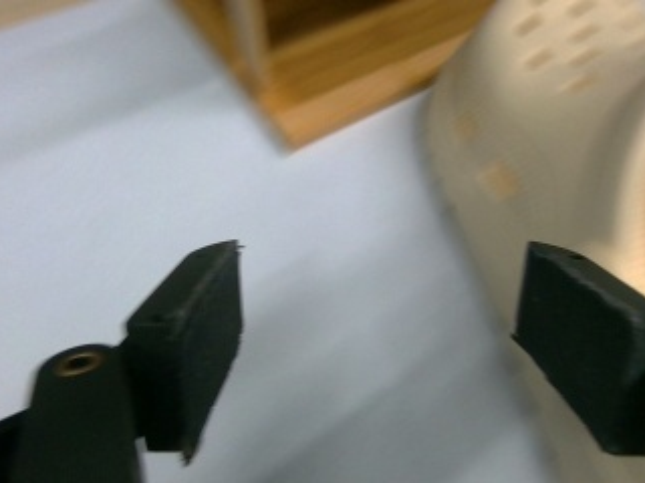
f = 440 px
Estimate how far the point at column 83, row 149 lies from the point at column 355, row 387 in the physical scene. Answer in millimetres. 186 mm
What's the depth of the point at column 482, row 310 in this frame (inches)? 7.2 in
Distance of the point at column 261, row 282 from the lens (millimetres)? 192 mm
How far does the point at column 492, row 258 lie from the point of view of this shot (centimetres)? 17.9 cm
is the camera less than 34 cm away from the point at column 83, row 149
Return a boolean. true
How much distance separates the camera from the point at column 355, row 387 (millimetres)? 168 mm
